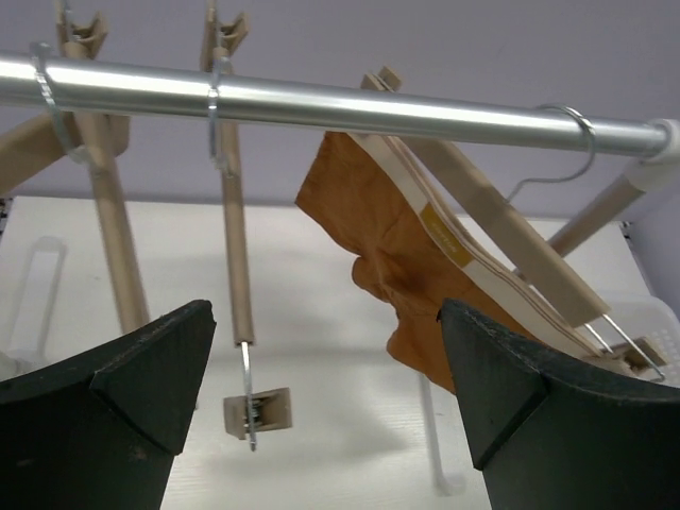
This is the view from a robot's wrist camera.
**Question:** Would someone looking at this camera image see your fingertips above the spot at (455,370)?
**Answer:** Yes.

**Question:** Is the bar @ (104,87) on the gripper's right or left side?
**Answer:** Left.

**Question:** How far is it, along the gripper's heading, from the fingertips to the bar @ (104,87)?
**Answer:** ~72 mm.

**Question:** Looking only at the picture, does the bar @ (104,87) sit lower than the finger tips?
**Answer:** No.

